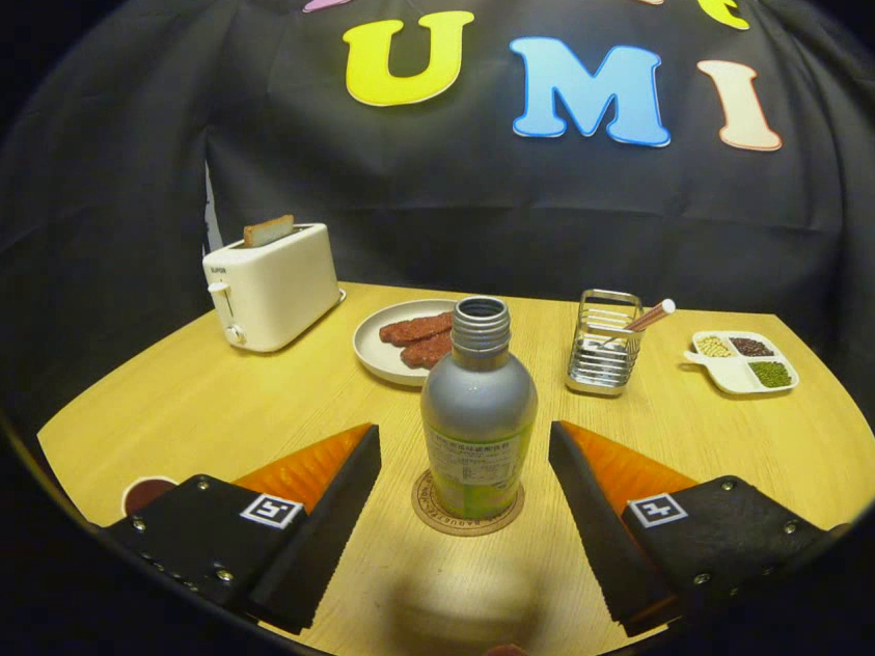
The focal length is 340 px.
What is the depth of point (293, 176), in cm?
76.6
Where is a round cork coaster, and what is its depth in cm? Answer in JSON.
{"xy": [466, 526], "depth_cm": 20.0}
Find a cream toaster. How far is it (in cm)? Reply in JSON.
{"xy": [271, 289], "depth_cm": 43.2}
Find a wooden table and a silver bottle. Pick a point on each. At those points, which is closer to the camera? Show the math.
Wooden table: at (733, 439), depth ≈ 24.2 cm
Silver bottle: at (479, 408), depth ≈ 14.3 cm
Comparison: 14.3 < 24.2
Answer: silver bottle
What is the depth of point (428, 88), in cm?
61.0
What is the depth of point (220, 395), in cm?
34.3
